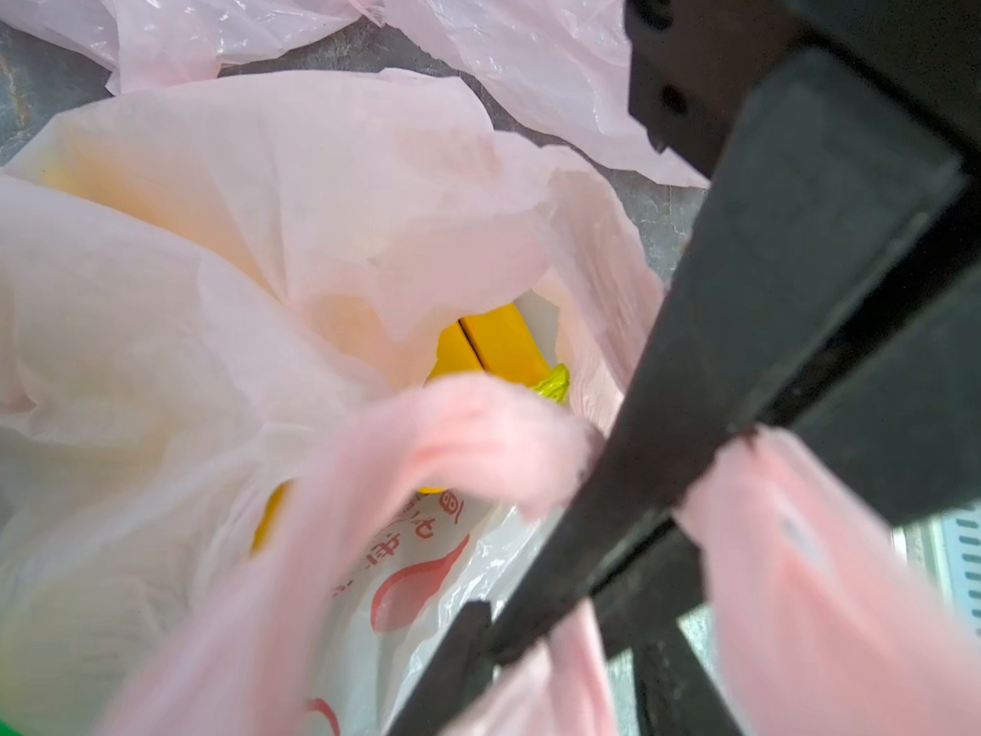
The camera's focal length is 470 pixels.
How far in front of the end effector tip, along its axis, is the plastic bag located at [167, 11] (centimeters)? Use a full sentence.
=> To be level with the plastic bag located at [167, 11], the gripper must still advance 26.0 centimeters.
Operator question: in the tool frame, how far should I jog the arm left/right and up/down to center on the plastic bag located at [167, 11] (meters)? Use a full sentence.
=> The alignment correction needed for the plastic bag located at [167, 11] in the gripper's frame is 0.220 meters left and 0.132 meters up.
